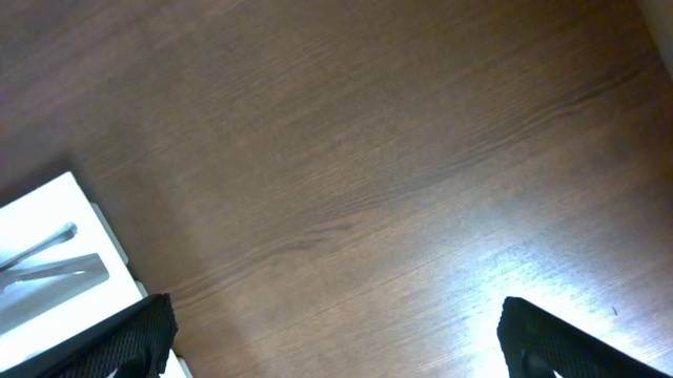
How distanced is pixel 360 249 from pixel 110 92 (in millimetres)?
333

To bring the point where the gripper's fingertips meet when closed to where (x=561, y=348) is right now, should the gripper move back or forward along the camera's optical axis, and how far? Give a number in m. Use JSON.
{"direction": "back", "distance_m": 0.025}

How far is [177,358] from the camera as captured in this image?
359 mm

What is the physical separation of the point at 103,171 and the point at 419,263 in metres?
0.374

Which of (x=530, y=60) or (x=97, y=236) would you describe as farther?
(x=530, y=60)

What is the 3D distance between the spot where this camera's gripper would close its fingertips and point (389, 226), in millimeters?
294

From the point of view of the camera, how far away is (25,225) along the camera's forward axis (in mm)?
380

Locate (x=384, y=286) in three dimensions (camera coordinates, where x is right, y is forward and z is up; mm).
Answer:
(57, 386, -111)

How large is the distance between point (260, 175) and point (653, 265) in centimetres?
44.8

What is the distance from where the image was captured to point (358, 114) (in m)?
0.375

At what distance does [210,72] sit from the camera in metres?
0.378

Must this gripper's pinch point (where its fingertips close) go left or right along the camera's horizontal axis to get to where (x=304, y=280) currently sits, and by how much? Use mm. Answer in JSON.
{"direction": "left", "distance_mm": 33}

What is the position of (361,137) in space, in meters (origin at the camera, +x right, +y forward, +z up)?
(0.031, 0.377, 0.056)

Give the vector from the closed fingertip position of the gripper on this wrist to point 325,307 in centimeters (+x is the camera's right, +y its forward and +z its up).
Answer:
(-0.9, 29.5, -10.2)

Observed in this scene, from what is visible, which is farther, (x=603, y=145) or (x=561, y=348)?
(x=603, y=145)

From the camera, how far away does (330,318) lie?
15.35 inches

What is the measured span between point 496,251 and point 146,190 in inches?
15.82

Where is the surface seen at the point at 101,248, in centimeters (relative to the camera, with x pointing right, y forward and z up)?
(-23.6, 34.4, -6.2)

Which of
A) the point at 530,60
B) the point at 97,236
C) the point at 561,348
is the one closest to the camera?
the point at 561,348

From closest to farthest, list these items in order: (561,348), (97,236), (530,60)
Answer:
1. (561,348)
2. (97,236)
3. (530,60)

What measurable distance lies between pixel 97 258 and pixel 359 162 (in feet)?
1.008

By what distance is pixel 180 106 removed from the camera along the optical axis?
15.01 inches

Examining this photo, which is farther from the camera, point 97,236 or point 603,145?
point 603,145

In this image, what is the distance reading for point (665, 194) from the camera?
0.370m

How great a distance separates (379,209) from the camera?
38.1cm

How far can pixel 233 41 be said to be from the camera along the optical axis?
1.230ft

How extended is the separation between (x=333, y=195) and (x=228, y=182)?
11.9 centimetres
